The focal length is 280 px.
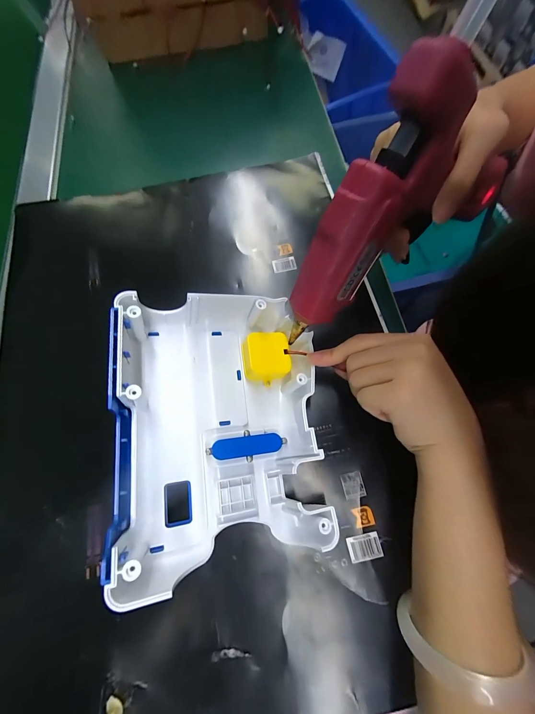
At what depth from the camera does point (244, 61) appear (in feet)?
1.445

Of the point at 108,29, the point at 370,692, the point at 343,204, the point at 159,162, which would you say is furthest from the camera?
the point at 159,162

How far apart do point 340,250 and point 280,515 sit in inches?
7.26

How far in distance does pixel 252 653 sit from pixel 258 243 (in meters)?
0.337

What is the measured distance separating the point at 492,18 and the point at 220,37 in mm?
1801

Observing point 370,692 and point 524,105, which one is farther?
point 524,105

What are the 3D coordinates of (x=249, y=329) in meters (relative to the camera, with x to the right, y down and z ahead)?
(-0.016, -0.024, 0.250)

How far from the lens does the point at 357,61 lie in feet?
2.492

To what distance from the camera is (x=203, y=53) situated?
0.420 m

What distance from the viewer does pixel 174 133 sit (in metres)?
0.519

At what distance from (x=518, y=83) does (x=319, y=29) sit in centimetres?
77.5

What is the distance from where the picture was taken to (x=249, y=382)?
9.22 inches

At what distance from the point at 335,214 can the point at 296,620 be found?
0.864 ft

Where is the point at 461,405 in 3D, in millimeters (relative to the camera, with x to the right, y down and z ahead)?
(114, 28, 165)

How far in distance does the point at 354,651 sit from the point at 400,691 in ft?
0.110

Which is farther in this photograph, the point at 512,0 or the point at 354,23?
the point at 512,0

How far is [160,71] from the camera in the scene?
1.379ft

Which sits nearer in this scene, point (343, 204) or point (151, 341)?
point (343, 204)

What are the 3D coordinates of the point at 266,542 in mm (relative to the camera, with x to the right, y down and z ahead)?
(-1, 137, 207)

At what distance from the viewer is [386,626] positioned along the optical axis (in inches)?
7.44

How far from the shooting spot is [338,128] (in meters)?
0.608

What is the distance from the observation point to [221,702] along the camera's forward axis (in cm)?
17.7

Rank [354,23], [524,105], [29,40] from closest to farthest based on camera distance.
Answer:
[524,105] < [354,23] < [29,40]
